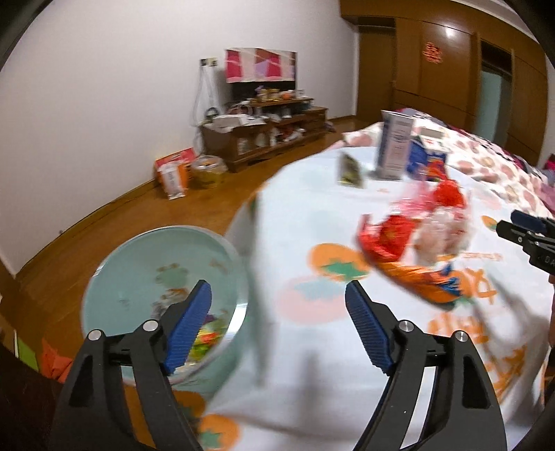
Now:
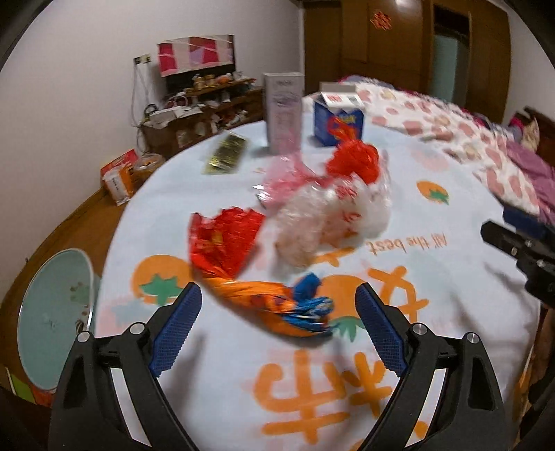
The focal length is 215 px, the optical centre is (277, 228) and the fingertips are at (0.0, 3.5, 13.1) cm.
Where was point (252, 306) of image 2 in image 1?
[422, 280]
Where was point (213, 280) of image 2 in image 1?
[390, 264]
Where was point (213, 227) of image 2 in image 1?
[387, 226]
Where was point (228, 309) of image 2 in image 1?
[398, 285]
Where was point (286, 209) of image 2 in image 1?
[432, 221]
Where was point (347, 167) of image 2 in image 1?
[447, 199]
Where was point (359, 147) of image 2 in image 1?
[455, 186]
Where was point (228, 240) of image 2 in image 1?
[397, 237]
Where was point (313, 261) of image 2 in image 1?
[437, 260]
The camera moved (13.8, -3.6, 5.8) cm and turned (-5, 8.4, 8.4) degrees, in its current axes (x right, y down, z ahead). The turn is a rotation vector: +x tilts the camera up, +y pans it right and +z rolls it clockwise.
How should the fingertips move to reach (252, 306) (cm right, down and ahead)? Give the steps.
Same point in image 1: (422, 280)
Lens distortion: too large to triangulate
Depth ≈ 13.7 cm
Right of the camera ≈ -1.7 cm
Down from the camera ≈ 5.2 cm
From the fingertips = (right, down, depth) - fingertips = (-1.7, 5.2, 13.7) - (0.0, 3.5, 13.1) = (-1.7, 1.7, 0.6) cm
Between the fingers? no
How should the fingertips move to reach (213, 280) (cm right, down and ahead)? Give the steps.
Same point in image 1: (390, 264)
Lens distortion: too large to triangulate
Depth ≈ 15.4 cm
Right of the camera ≈ -4.8 cm
Down from the camera ≈ 4.0 cm
From the fingertips = (right, down, depth) - fingertips = (-4.8, 4.0, 15.4) - (0.0, 3.5, 13.1) = (-4.8, 0.5, 2.3) cm
Between the fingers? no
